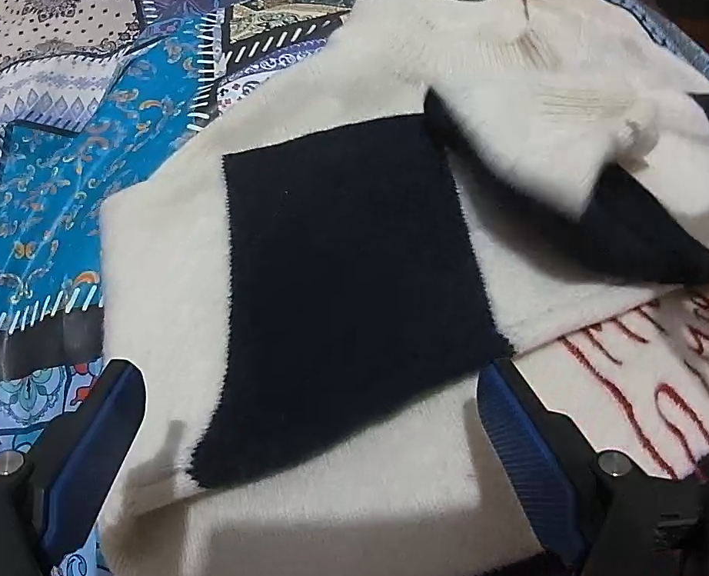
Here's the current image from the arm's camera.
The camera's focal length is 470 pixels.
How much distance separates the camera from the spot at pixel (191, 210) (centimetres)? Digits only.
21
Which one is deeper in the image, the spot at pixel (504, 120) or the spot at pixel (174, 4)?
spot at pixel (174, 4)
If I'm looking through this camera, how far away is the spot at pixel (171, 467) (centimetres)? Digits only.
13
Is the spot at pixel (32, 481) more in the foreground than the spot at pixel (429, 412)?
Yes.
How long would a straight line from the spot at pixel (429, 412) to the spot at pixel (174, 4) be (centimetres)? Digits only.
46
